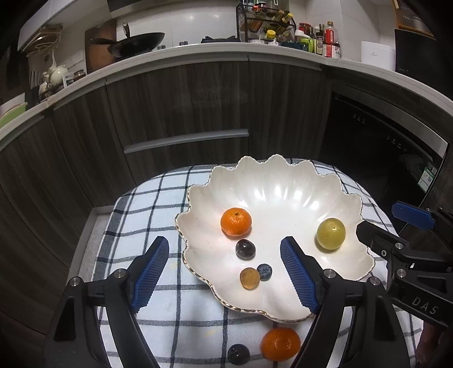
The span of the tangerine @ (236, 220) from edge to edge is 1.8 inches.
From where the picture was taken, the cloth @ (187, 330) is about 6.4 inches away.
